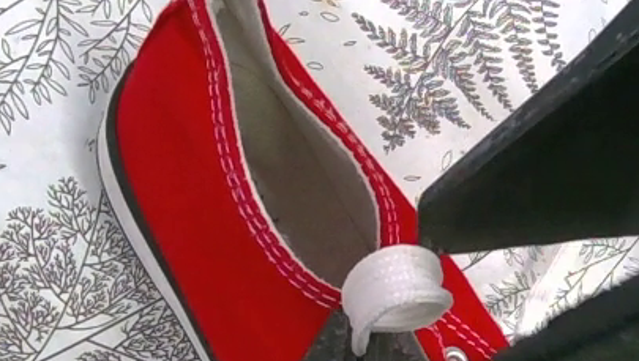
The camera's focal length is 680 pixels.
<question>Judging from the image, how far is the spot at 226,29 from the spot at 493,171? Measure in cm. Return JSON.</question>
<answer>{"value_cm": 7.2}</answer>
<question>the camera and the spot at 226,29 more than 8 centimetres apart? Return JSON.</question>
<answer>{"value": true}</answer>
<question>How far back from the lens is the spot at 182,314? Measure in cm. Return JSON.</question>
<answer>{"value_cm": 18.8}</answer>
<question>How much further away from here is the spot at 582,44 than the spot at 128,254? Measure in cm. Return JSON.</question>
<answer>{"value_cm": 10.2}</answer>
<question>What's the distance from my viewpoint to the spot at 493,171? Measure in cm. Return JSON.</question>
<answer>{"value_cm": 12.1}</answer>
<question>What depth does the camera see the spot at 638,111 at? Measure in cm. Return JSON.</question>
<answer>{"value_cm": 11.5}</answer>
<question>how far away is the spot at 119,262 from the camera in this shot
Measure in cm. Return JSON.</question>
<answer>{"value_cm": 20.2}</answer>
<question>How far is the spot at 128,254 away from the spot at 182,314? Measure in cm. Return JSON.</question>
<answer>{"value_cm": 2.9}</answer>
